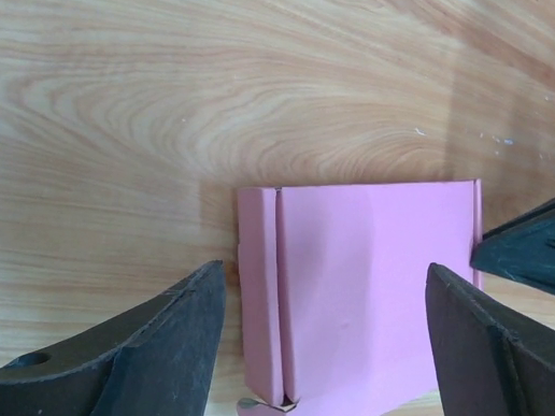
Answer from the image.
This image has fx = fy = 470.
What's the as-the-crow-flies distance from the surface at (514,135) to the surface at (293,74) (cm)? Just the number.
16.5
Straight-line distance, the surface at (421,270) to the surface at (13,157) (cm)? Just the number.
16.3
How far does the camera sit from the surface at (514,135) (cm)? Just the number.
28.3
